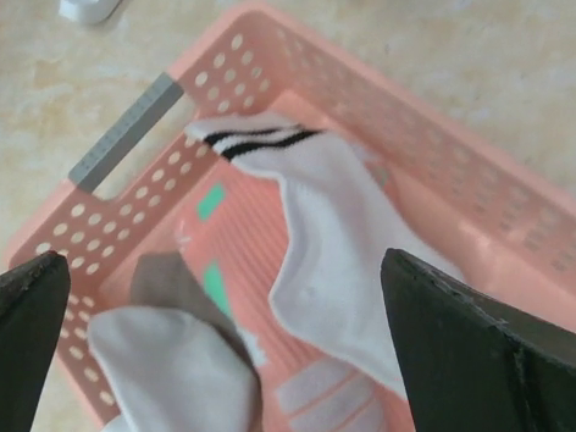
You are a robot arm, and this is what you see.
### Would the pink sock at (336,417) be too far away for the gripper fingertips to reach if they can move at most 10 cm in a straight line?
yes

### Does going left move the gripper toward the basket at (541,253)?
no

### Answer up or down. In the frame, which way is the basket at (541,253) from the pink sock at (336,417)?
up

